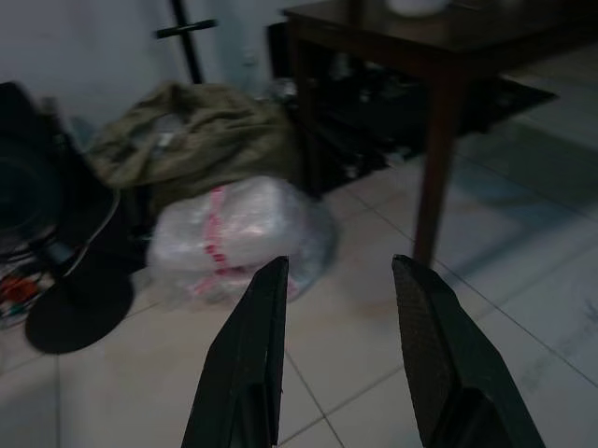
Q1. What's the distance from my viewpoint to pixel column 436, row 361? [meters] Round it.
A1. 0.07 m

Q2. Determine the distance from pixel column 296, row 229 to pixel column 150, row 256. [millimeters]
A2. 425 mm

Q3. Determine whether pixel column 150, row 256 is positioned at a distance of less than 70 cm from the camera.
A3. No

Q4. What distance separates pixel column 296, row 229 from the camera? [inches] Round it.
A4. 42 in

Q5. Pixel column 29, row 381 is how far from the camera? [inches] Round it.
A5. 40 in

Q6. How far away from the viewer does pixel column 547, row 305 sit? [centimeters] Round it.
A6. 101 cm

